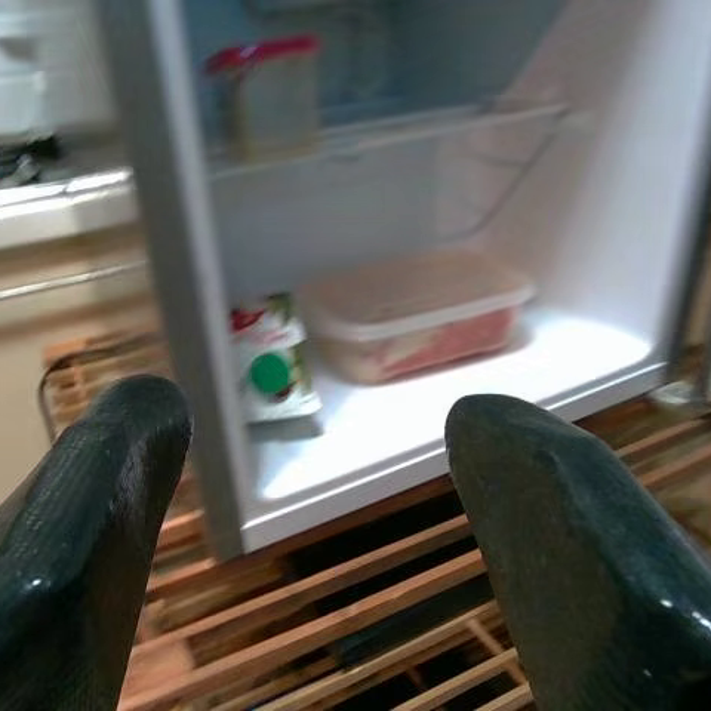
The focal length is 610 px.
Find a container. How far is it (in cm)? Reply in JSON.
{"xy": [268, 77], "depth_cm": 38.7}
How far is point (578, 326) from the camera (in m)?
0.527
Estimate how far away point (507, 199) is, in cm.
57.7
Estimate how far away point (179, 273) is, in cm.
30.6
